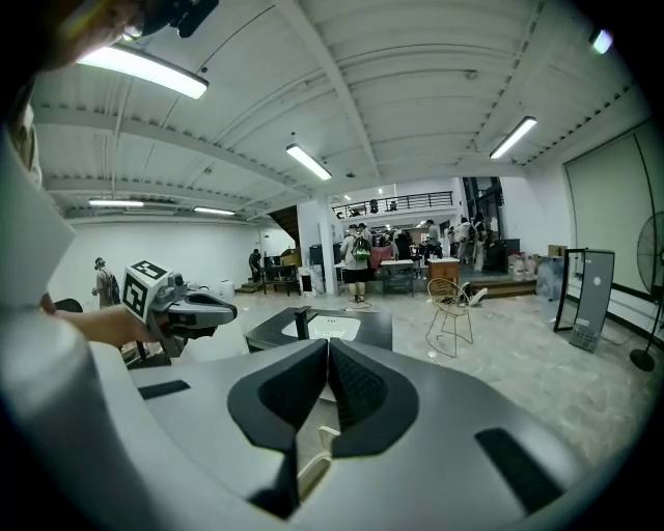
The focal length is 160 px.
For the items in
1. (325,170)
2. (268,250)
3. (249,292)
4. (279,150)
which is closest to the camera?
(279,150)

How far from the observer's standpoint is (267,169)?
2.739 m

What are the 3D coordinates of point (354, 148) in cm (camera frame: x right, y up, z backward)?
(40.6, 204.1, -239.0)

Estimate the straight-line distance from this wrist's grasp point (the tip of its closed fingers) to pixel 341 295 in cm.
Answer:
402.4

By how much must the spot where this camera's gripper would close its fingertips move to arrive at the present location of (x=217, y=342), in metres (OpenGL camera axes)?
(-1.423, -0.929, -1.500)

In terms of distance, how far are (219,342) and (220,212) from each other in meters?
3.737

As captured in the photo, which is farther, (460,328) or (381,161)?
(381,161)

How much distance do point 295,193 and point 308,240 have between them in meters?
1.464

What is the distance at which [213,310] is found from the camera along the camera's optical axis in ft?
0.643

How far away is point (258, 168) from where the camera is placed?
2.553 meters

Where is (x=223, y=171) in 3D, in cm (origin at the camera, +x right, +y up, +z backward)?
(-209.3, 181.4, -245.0)

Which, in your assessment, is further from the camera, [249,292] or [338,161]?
[249,292]

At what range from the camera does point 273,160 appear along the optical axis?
2482 millimetres

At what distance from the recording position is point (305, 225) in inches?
189.24

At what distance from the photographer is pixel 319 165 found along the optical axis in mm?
2350

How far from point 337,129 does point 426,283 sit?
356.8cm

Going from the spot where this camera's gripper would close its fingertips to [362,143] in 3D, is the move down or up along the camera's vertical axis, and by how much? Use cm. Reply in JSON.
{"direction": "up", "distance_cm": 187.4}

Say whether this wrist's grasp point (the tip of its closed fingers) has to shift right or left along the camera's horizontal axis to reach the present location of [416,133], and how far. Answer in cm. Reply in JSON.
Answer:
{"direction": "right", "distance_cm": 134.0}

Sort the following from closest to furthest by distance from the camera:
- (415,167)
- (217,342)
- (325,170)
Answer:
(217,342) < (325,170) < (415,167)

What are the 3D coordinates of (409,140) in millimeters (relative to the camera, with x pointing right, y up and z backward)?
(1301, 2074, -2064)

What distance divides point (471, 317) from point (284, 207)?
17.260 feet

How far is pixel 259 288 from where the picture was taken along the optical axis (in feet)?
17.753

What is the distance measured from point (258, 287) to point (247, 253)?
1521 mm

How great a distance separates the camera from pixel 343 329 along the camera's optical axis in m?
0.889

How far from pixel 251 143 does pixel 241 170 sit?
0.921m

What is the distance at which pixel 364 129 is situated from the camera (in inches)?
72.53
